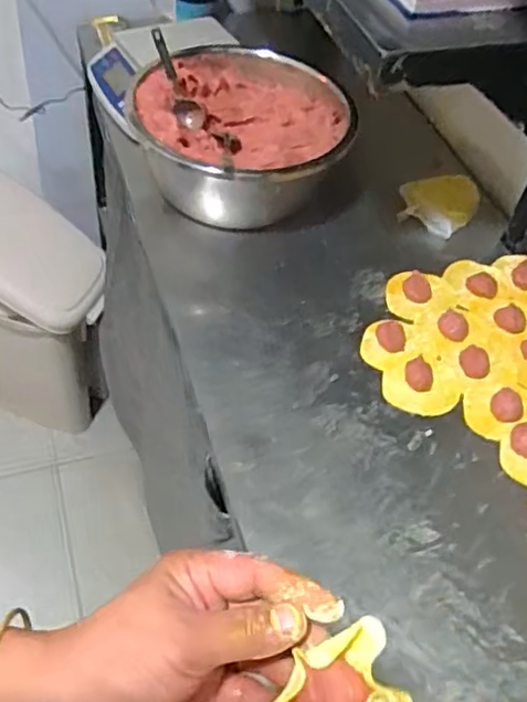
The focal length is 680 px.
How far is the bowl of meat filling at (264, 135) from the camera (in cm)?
89.5
